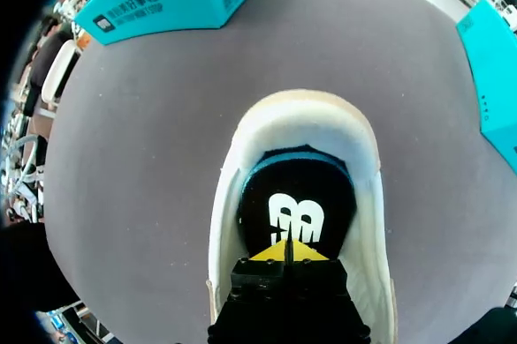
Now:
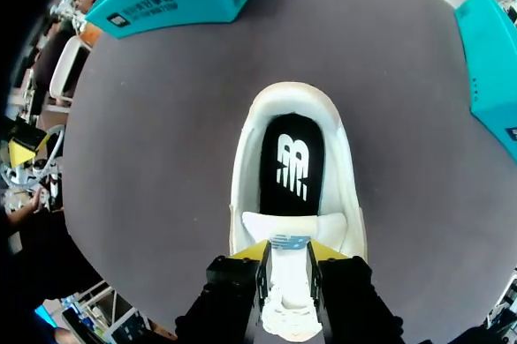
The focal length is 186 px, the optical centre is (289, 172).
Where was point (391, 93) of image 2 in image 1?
[401, 110]
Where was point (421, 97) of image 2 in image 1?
[431, 114]
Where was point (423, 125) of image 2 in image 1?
[435, 146]
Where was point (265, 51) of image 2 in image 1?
[259, 61]
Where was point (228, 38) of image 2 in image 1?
[218, 46]
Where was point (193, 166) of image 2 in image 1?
[172, 194]
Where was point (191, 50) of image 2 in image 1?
[176, 59]
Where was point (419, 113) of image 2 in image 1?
[430, 132]
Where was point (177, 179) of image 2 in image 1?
[155, 208]
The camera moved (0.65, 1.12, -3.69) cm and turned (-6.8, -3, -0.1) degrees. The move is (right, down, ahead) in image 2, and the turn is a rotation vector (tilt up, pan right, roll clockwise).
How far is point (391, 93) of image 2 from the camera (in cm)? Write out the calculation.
Same point in image 1: (401, 110)
Lens distortion: too large to triangulate
Estimated depth ≈ 19.8 cm
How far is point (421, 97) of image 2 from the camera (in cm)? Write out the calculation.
Same point in image 1: (431, 114)
Lens distortion: too large to triangulate
Estimated depth ≈ 19.6 cm
